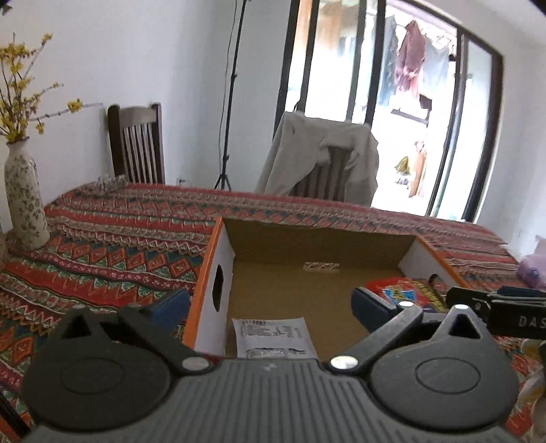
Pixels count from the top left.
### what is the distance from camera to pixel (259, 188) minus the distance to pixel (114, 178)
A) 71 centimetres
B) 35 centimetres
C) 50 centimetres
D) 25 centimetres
A) 71 centimetres

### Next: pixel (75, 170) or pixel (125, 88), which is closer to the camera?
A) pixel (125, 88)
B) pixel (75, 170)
B) pixel (75, 170)

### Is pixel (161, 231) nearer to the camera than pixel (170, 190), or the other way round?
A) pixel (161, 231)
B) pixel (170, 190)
A) pixel (161, 231)

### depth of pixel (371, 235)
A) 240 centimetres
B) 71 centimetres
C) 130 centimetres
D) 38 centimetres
D) 38 centimetres

